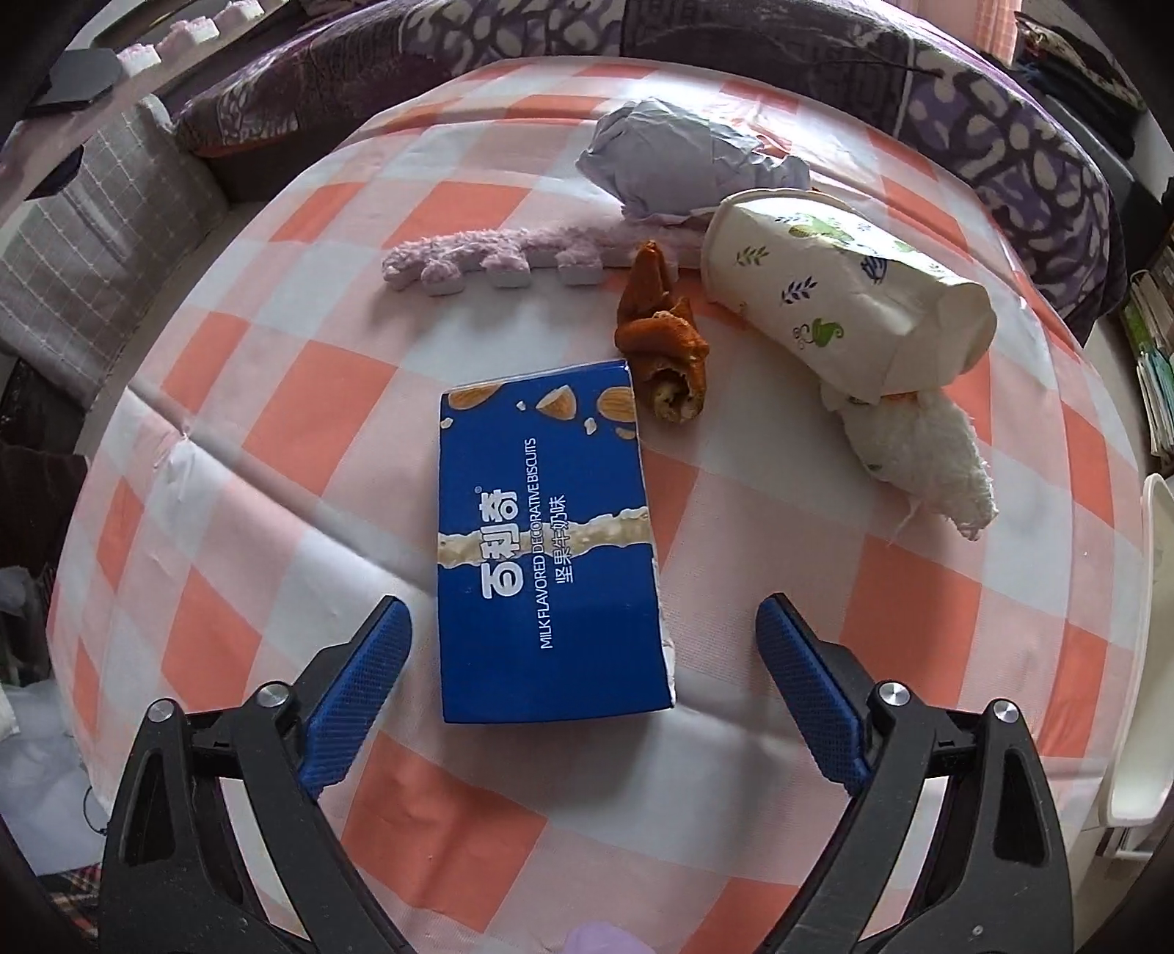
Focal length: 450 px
From the image, the width of the blue box is estimated at 5.3 centimeters.
In this photo, of the orange peel and the paper cup, the one closer to the camera is the paper cup.
The camera sees the white tissue at a depth of 10.1 centimeters.
